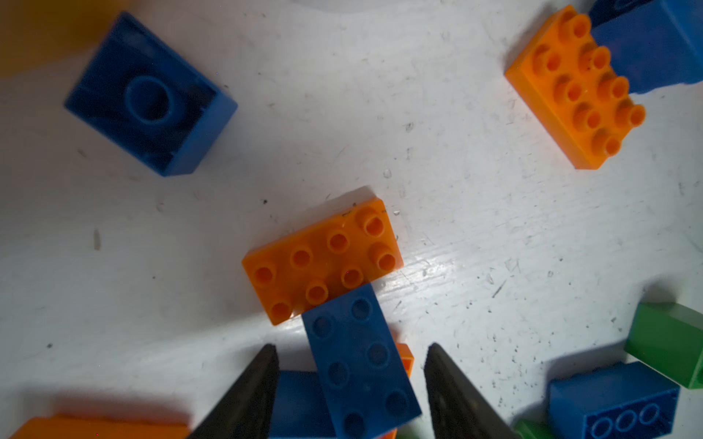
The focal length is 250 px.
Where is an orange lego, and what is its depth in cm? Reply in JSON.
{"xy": [562, 77], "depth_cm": 10.8}
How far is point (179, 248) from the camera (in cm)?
10.5
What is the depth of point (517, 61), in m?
0.110
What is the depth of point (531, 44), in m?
0.109
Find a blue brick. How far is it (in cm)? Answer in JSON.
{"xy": [369, 395], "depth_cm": 9.2}
